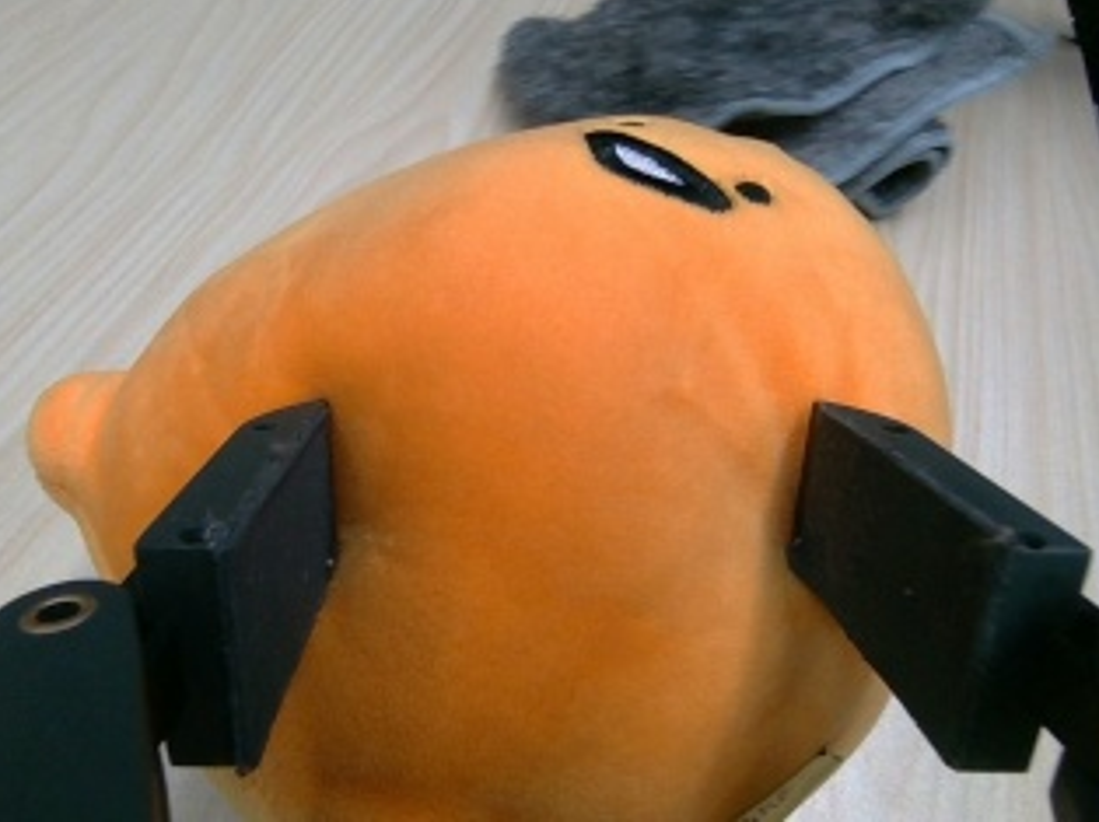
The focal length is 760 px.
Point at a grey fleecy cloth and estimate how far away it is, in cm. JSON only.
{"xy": [824, 68], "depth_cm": 23.3}
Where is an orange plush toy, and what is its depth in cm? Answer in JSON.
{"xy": [575, 309], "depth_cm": 8.6}
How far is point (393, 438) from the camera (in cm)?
8.9
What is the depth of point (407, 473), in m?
0.089
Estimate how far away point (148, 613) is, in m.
0.062
